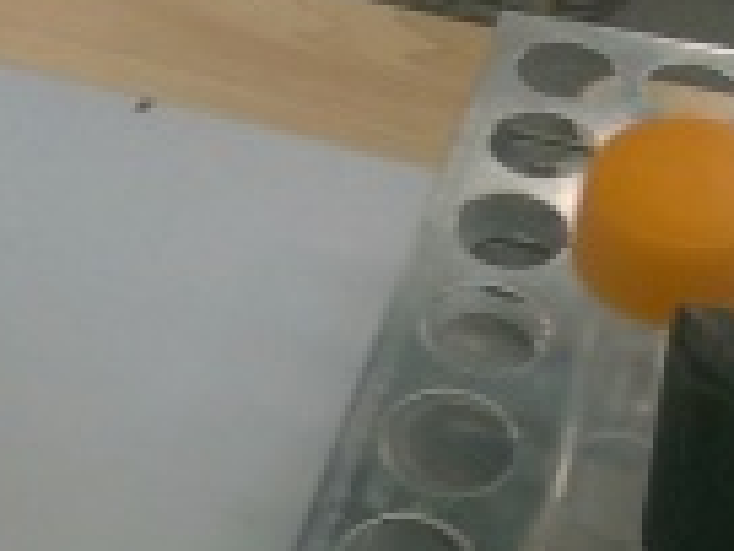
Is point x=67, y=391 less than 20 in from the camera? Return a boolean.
true
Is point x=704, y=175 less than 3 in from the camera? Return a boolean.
false
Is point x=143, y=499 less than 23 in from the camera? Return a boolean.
true
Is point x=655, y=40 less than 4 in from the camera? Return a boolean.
false
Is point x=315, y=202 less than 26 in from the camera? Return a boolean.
true
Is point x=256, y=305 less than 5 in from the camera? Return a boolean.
false
